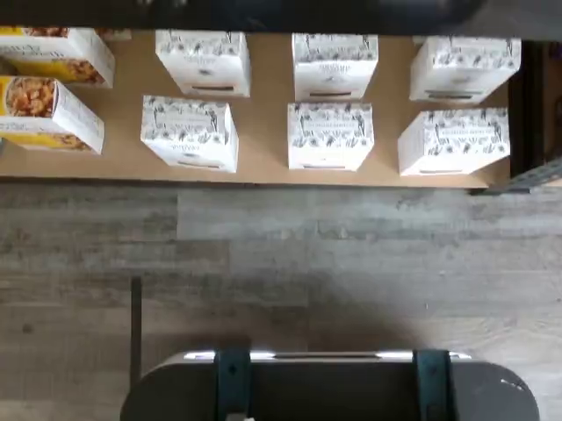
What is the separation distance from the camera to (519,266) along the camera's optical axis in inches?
38.80

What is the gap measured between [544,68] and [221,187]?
596 millimetres

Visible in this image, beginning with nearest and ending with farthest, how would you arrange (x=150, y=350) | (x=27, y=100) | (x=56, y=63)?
(x=27, y=100) → (x=56, y=63) → (x=150, y=350)

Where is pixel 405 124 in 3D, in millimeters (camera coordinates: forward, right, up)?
(939, 207, 169)

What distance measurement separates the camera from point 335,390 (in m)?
0.64

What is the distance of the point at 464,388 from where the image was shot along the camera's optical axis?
24.99 inches

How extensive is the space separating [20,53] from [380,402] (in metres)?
0.72

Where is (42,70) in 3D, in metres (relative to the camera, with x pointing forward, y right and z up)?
(0.877, -0.404, 0.246)

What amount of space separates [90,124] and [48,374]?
18.14 inches

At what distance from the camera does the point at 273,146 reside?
93.8cm

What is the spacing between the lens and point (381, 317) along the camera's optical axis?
976mm

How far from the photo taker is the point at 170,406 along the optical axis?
0.64m

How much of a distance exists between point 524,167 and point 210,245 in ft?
1.88

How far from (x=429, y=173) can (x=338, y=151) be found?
214 millimetres

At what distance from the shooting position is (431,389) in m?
0.62

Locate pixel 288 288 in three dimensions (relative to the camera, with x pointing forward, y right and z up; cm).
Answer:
(98.2, 0.0, -12.6)

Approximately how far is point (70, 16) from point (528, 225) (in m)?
0.89

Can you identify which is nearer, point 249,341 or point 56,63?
point 56,63

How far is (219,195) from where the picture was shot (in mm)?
1000

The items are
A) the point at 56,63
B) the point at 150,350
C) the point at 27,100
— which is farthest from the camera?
the point at 150,350

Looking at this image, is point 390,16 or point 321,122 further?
point 321,122

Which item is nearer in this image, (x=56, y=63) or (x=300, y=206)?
(x=56, y=63)

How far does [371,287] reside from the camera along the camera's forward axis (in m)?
0.98
